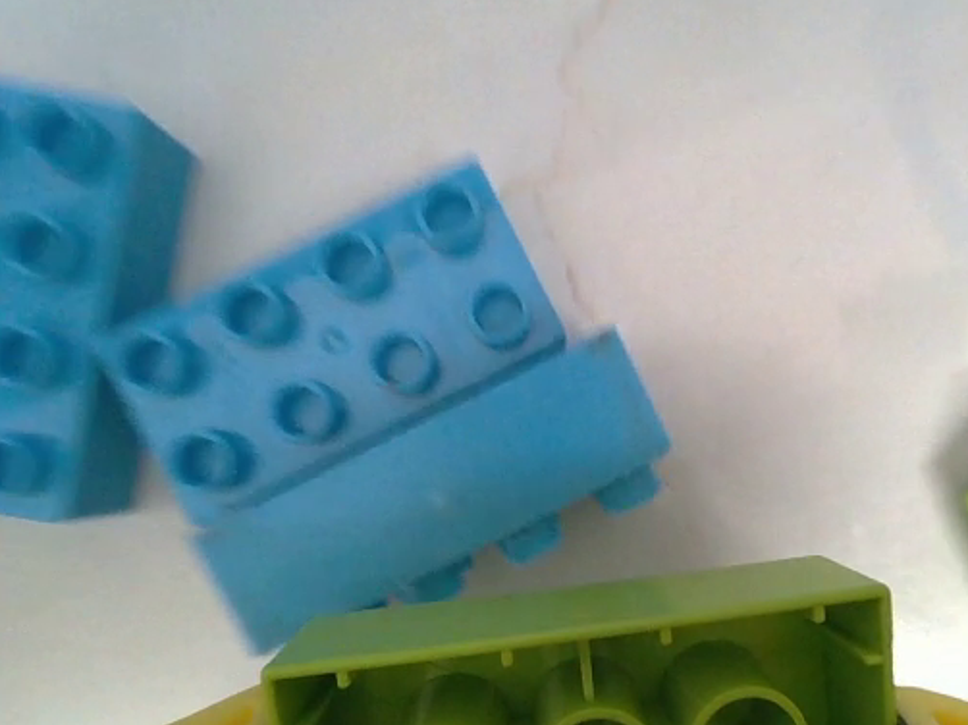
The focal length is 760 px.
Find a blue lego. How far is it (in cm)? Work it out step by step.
Pixel: (80, 178)
Edges: (84, 97), (84, 513)
Span in pixels = 513 − 97 = 416 px
Real span ≈ 6.3 cm
Distance from the camera = focal length × real span / span in pixels = 760 × 6.3 / 416 = 11.5 cm
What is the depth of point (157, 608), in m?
0.13
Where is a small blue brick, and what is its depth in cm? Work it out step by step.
Pixel: (319, 351)
Edges: (146, 438), (521, 251)
Span in pixels = √((521 − 146)² + (438 − 251)²) = 419 px
Real span ≈ 6.3 cm
Distance from the camera = focal length × real span / span in pixels = 760 × 6.3 / 419 = 11.4 cm
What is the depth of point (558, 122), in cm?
13.5
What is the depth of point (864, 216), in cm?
13.8
